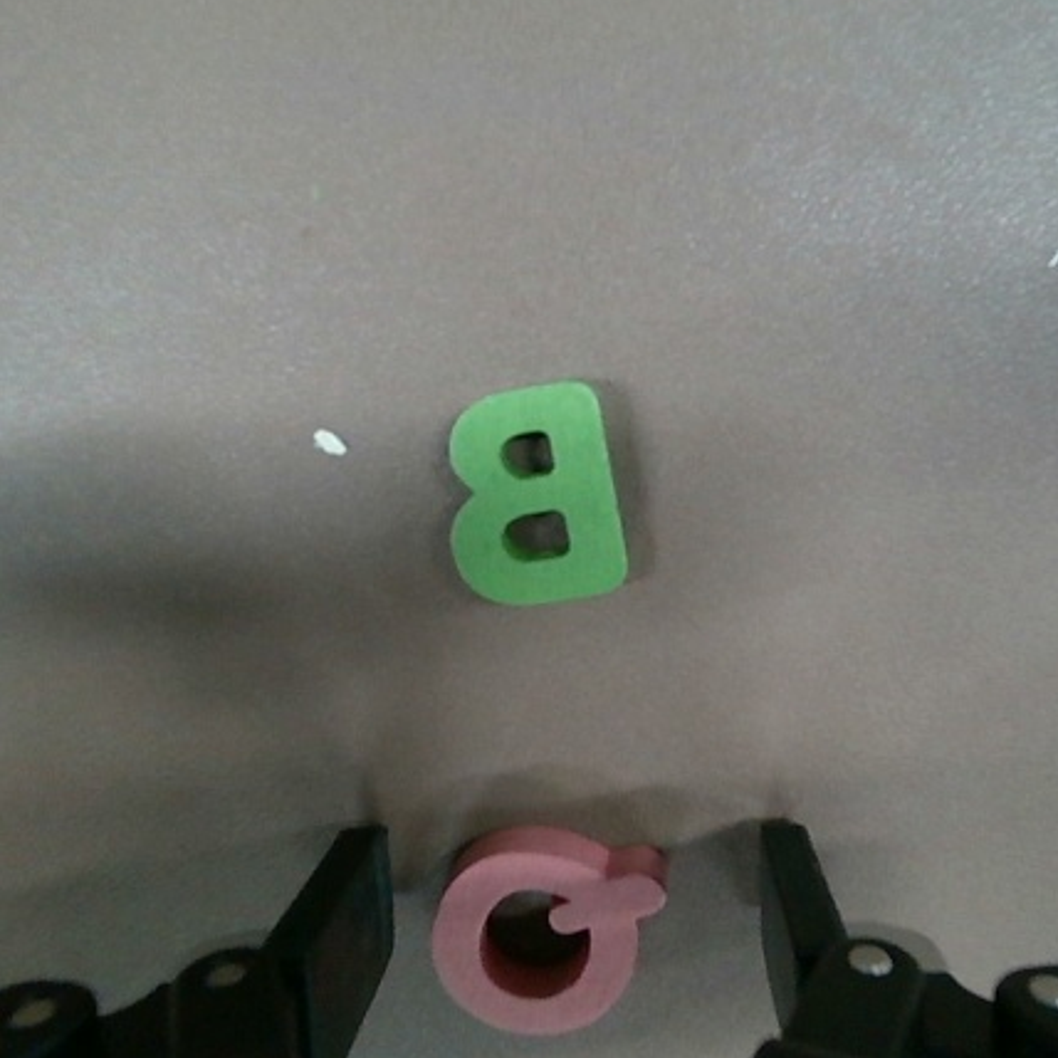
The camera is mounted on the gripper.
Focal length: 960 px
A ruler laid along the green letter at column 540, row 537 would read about 1.2 in.
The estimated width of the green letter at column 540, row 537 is 0.9 in.
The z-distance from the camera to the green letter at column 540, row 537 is 5.6 in.
